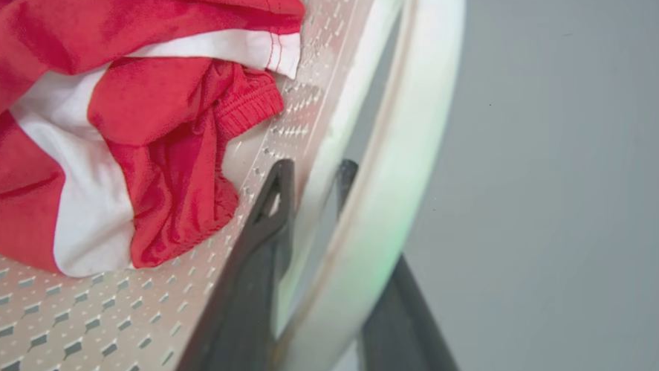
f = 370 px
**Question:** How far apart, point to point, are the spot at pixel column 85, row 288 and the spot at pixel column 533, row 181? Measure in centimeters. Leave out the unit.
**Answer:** 48.4

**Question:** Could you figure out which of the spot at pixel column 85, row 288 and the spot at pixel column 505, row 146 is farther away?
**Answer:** spot at pixel column 505, row 146

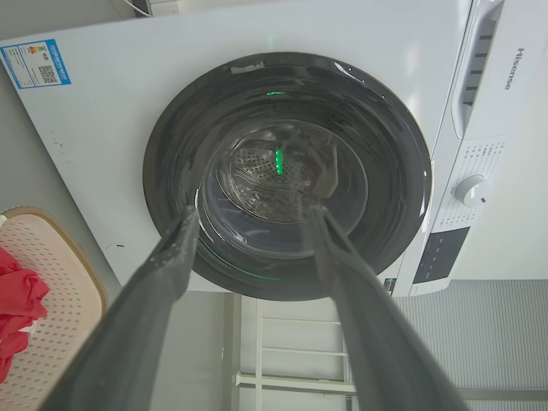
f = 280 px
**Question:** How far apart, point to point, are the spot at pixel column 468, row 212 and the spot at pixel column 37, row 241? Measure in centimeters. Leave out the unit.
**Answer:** 81.3

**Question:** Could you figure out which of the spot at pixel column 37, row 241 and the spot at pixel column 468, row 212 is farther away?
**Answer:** spot at pixel column 468, row 212

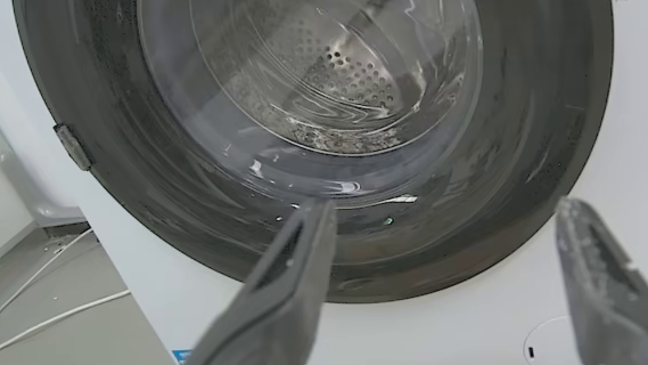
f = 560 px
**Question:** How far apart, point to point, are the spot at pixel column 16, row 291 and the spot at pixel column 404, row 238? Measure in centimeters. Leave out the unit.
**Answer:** 122.3

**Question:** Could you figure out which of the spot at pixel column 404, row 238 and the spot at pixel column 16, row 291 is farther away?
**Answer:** spot at pixel column 16, row 291

